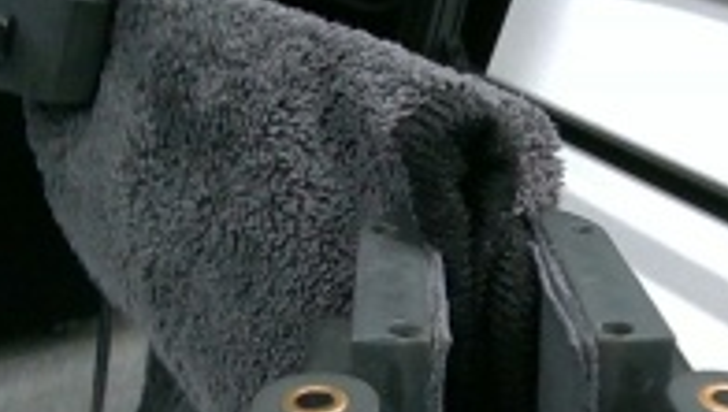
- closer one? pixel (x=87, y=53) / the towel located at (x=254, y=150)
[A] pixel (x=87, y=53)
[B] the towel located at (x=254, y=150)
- B
